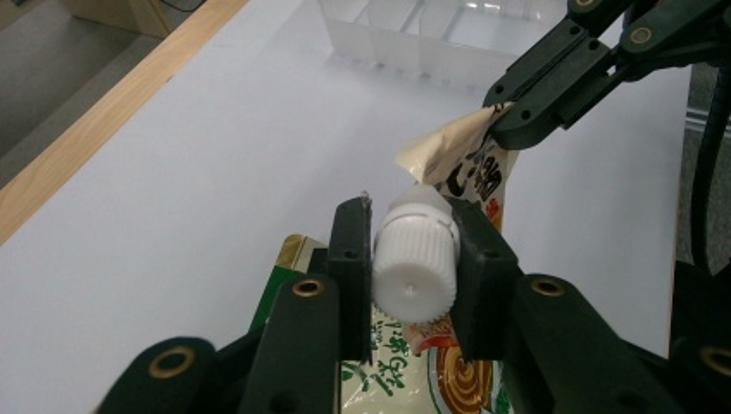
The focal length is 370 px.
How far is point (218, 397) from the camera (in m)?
0.060
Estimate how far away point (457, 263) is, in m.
0.087
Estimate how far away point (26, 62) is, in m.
1.514
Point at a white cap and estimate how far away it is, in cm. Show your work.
Position in the image: (418, 238)
Edge pixels: (376, 250), (457, 256)
Size in pixels = sqrt((457 - 376)^2 + (256 - 250)^2) = 81 px
Real size: about 1.9 cm
Distance from the camera = focal length * real size / size in pixels = 370 * 1.9 / 81 = 8.7 cm
